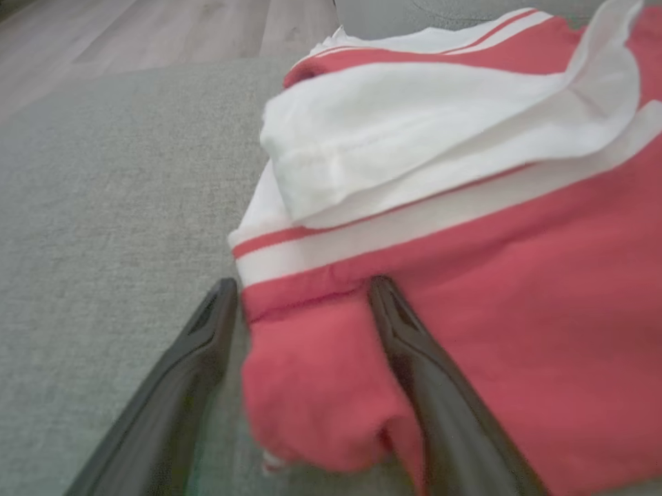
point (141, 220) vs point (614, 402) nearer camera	point (614, 402)
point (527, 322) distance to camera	83mm
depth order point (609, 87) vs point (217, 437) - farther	point (609, 87)
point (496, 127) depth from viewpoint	91mm
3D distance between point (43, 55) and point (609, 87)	1824mm
